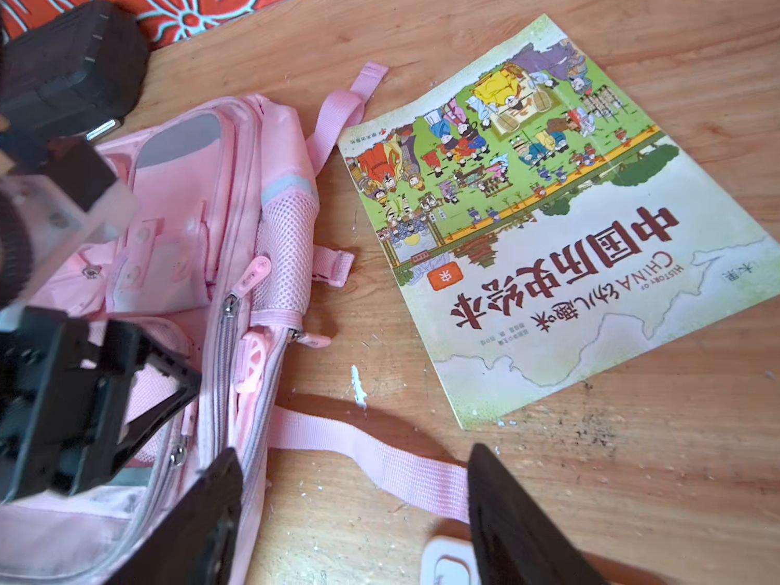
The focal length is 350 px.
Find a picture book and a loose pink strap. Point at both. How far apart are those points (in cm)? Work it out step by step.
Picture book: at (569, 221), depth: about 22.8 cm
Loose pink strap: at (369, 458), depth: about 22.3 cm
Offset in the image plane: about 19.3 cm
Depth offset = 22.8 - 22.3 = 0.5 cm
Distance = sqrt(offset in the image plane^2 + depth offset^2) = sqrt(19.3^2 + 0.5^2) = 19.3 cm
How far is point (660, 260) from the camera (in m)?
0.205
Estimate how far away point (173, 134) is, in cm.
32.3
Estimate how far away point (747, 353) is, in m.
0.181
